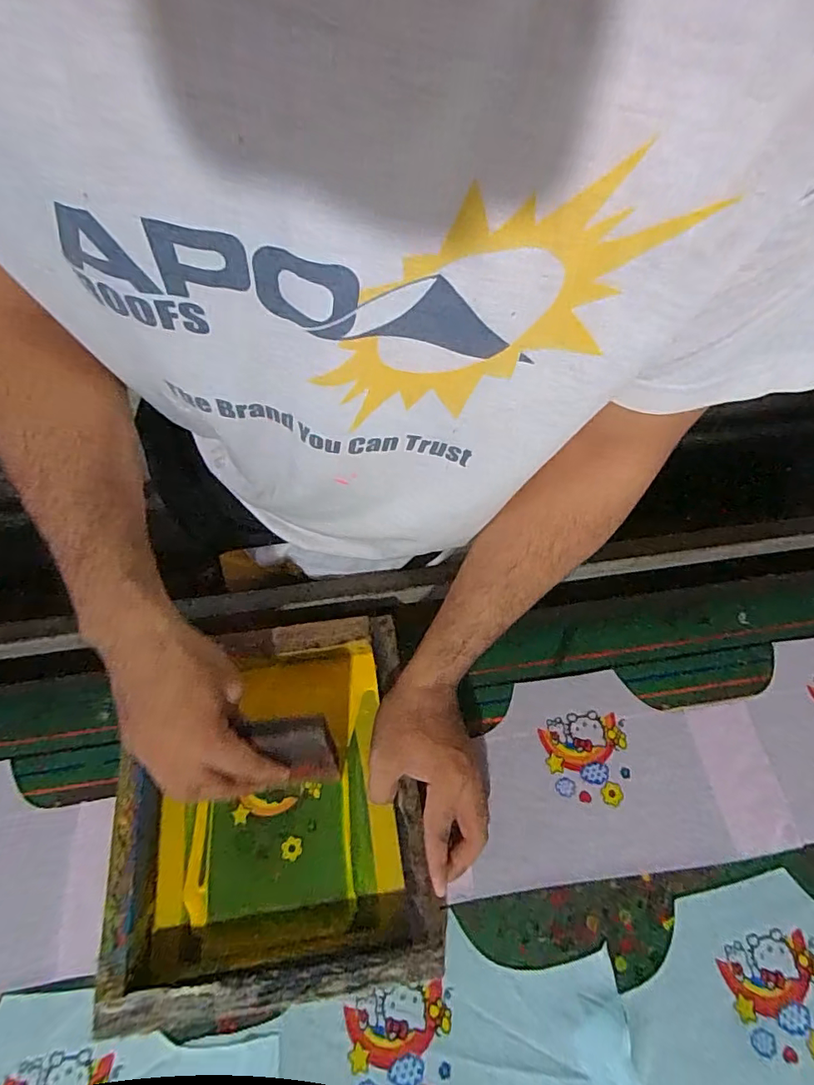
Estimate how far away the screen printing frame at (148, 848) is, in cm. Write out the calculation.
Edges: (270, 630), (270, 1019)
Real size ≈ 32.9 cm
Apparent size = 1019 − 630 = 389 px
Focal length ≈ 510 px
Depth = focal length × real size / apparent size = 510 × 32.9 / 389 = 43.1 cm
